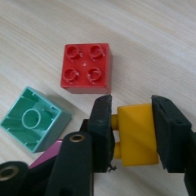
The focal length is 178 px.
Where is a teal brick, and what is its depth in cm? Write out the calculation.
Location: (33, 119)
Endpoints: (20, 142), (50, 100)
Span in pixels = √((50 − 20)² + (142 − 100)²) = 52 px
Physical span ≈ 3.3 cm
Depth = focal length × physical span ÷ span in pixels = 178 × 3.3 ÷ 52 = 11.3 cm
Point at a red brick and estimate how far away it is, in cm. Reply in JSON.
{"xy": [85, 68], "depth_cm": 11.9}
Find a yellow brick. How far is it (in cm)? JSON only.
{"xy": [135, 132], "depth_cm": 9.1}
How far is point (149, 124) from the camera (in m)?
0.091
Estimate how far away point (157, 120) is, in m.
0.087
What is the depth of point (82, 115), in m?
0.134
